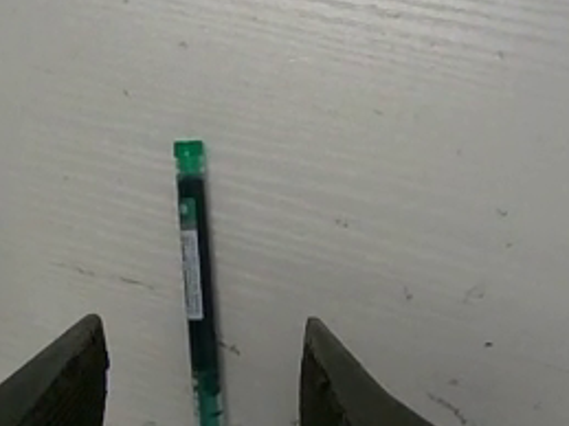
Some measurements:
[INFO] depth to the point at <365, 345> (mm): 286
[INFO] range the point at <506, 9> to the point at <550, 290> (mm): 89
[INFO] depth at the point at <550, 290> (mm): 279
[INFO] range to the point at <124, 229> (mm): 288
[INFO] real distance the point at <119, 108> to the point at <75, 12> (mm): 35
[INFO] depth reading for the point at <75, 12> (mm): 281
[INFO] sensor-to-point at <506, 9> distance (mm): 269
